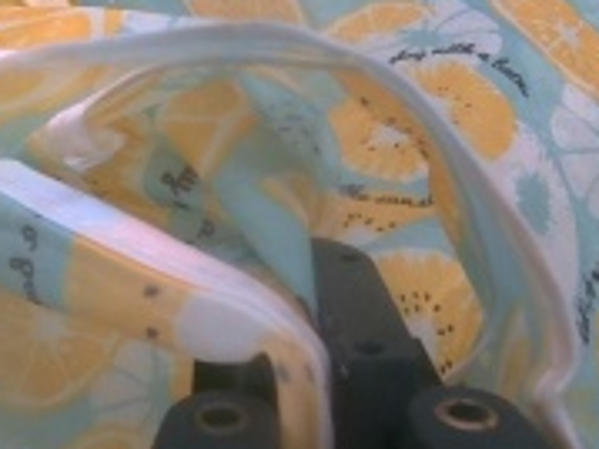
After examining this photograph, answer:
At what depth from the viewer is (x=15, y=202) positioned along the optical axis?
0.095 meters

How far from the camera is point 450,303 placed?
0.550 ft

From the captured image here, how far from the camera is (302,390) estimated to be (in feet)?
0.271

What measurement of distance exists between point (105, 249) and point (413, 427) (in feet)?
0.143

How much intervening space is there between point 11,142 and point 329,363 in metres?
0.065

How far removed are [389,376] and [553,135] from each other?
0.480ft

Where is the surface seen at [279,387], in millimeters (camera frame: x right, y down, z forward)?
(-2, 19, 83)

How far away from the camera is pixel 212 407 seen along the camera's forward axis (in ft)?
0.243

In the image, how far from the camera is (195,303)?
88 millimetres

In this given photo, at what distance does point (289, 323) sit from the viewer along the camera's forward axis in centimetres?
8.6

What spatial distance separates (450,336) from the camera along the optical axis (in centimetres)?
16.4

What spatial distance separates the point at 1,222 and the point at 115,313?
21 mm

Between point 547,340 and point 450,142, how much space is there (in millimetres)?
48

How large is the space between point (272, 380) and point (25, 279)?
39 millimetres

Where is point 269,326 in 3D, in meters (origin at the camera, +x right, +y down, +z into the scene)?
(-0.004, 0.012, 0.085)

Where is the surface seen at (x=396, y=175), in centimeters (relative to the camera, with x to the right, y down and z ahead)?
(2.3, -1.2, 18.0)

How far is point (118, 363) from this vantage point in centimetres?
17.0

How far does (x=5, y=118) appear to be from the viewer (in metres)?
0.114
